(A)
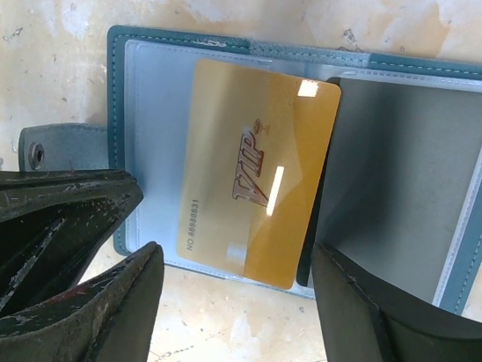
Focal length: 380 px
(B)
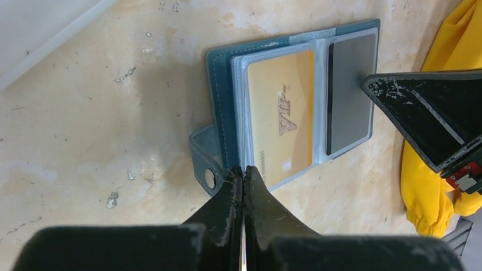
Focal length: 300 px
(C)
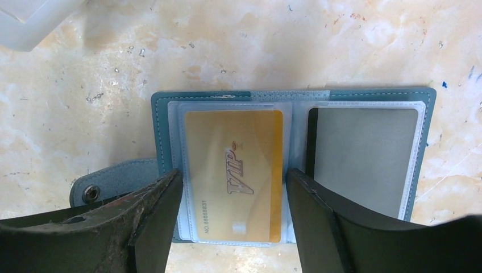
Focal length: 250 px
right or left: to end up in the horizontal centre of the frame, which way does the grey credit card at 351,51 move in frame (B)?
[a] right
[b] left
b
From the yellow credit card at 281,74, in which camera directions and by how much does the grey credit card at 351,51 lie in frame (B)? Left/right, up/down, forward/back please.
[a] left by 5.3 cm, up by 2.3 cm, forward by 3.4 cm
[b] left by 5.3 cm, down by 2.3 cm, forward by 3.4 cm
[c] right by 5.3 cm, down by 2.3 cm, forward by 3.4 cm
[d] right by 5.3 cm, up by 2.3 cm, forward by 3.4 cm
d
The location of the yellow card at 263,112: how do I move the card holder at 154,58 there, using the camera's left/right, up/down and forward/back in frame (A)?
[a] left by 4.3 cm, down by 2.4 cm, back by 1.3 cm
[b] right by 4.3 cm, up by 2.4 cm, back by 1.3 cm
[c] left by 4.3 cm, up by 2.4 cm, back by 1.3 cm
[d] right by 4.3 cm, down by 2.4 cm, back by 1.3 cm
d
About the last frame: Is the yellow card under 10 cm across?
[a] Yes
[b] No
a
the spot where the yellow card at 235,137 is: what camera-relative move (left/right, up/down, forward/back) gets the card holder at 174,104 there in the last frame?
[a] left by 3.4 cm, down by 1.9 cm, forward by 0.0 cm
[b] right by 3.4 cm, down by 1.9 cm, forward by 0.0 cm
b
